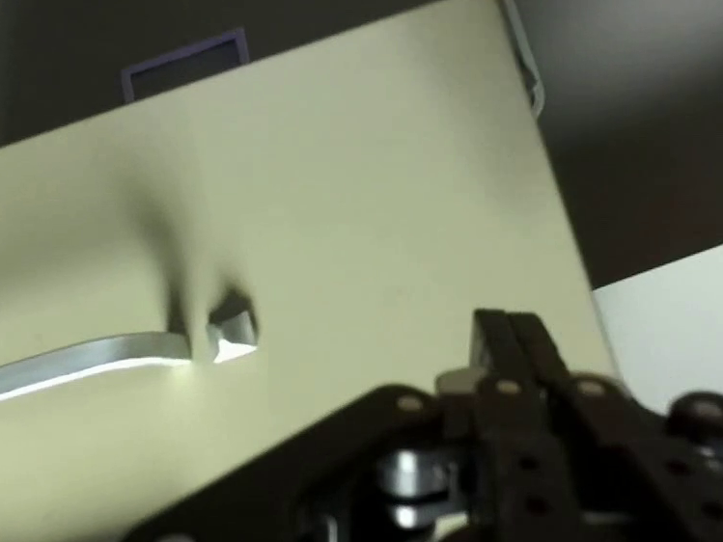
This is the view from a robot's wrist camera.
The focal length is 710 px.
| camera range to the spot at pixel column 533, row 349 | 14.5 centimeters. |
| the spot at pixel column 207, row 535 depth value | 8.8 centimeters. |
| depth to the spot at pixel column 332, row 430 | 11.1 centimeters. |
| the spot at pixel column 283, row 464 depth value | 10.2 centimeters. |
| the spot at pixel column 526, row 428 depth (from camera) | 11.0 centimeters. |
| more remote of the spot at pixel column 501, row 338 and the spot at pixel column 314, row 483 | The spot at pixel column 501, row 338. |
